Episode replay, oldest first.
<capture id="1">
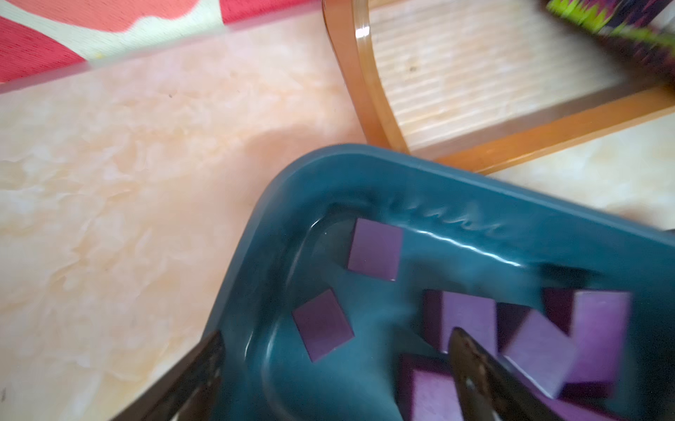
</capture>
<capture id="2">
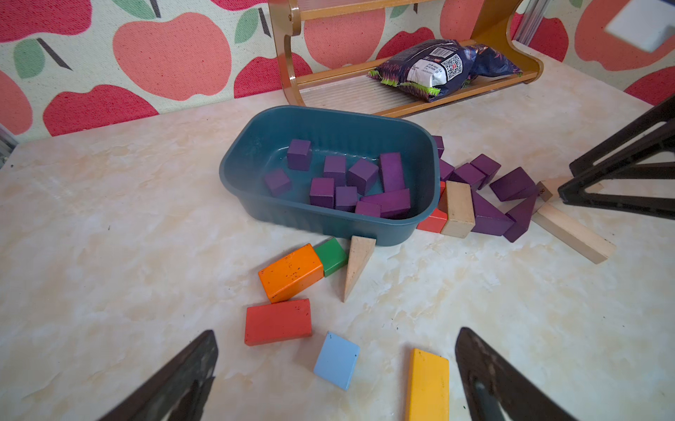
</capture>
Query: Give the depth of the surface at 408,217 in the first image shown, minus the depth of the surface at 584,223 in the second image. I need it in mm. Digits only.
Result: -126
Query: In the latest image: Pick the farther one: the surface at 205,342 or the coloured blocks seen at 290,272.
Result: coloured blocks seen at 290,272
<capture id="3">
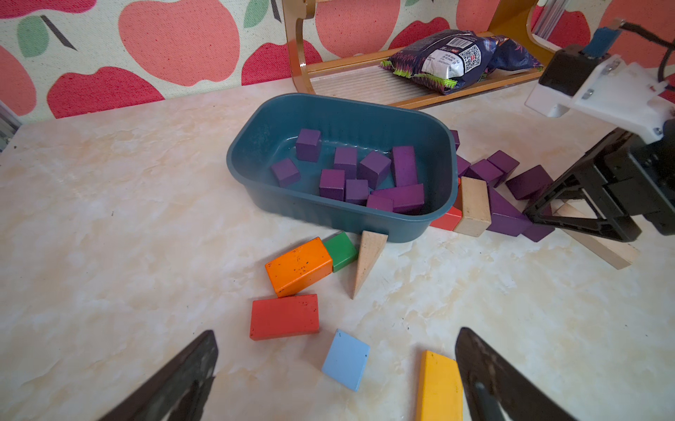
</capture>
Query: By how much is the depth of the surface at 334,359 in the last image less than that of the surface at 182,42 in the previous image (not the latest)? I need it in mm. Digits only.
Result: 243
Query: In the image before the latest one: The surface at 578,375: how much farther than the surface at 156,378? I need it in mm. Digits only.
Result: 134
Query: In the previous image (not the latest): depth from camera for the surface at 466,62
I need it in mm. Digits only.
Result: 392
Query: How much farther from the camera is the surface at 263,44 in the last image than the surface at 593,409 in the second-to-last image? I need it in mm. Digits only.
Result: 272
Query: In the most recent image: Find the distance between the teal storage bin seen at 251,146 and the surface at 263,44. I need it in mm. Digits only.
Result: 283
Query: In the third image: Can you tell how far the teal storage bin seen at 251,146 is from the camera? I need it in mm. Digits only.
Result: 296
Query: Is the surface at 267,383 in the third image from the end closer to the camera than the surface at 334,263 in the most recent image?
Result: Yes
